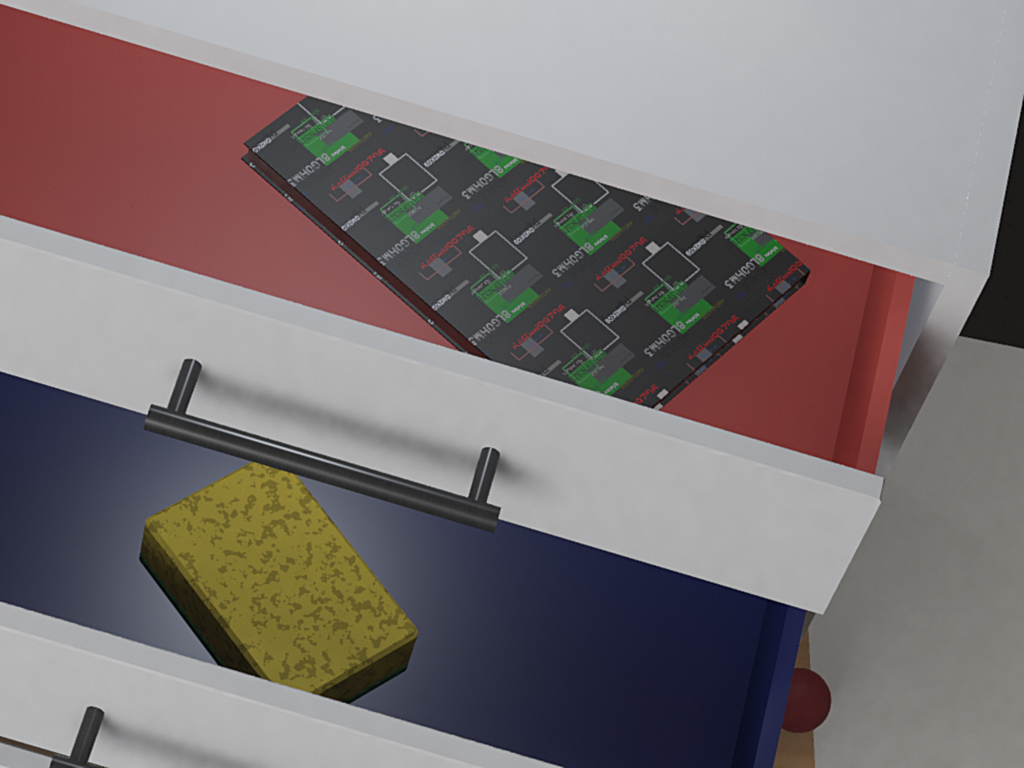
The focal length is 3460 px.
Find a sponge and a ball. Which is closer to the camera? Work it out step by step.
Sponge: pixel (276, 586), depth ≈ 149.2 cm
Ball: pixel (806, 702), depth ≈ 191.7 cm
Depths: 149.2 < 191.7
Closer to the camera: sponge
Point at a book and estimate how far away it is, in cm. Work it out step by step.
Pixel: (528, 252)
Endpoints: (279, 192), (748, 332)
Apparent size = √((748 - 279)² + (332 - 192)²) = 489 px
Physical size ≈ 21.3 cm
Depth = focal length · physical size / apparent size = 3460 · 21.3 / 489 = 150.7 cm
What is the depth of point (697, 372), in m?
1.495
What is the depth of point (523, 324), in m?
1.479
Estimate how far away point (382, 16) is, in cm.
143.2
